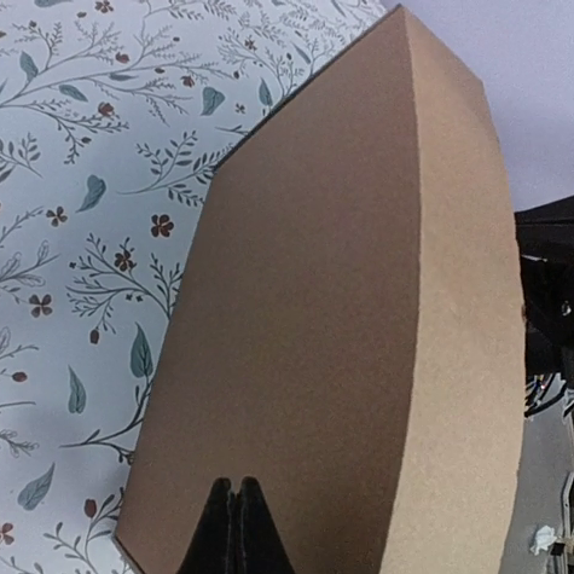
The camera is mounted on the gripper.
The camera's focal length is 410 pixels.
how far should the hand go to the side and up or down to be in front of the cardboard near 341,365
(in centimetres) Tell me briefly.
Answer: Just 2.9 centimetres to the right and 2.1 centimetres up.
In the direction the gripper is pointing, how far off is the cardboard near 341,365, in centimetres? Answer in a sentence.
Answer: It's 2.7 centimetres.
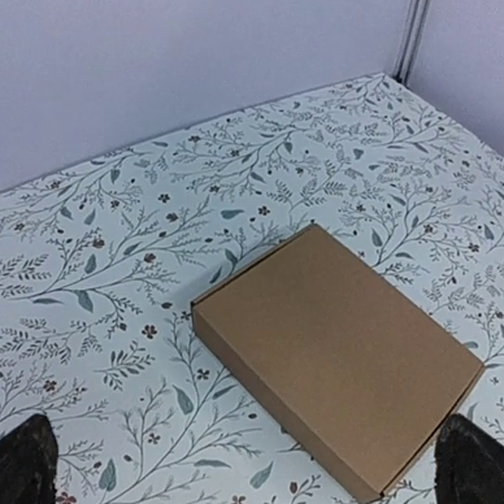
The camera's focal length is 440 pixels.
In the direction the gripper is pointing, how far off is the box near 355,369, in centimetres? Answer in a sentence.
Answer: It's 23.7 centimetres.
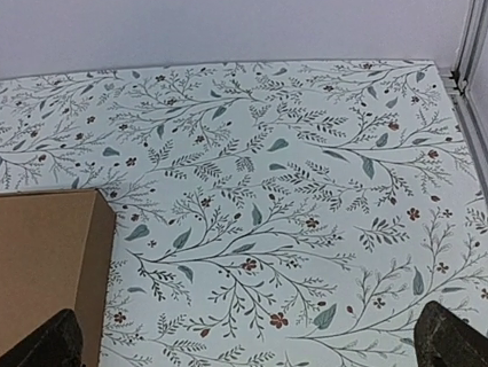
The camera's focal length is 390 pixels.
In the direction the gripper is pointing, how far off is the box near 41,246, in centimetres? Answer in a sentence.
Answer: It's 24.9 centimetres.
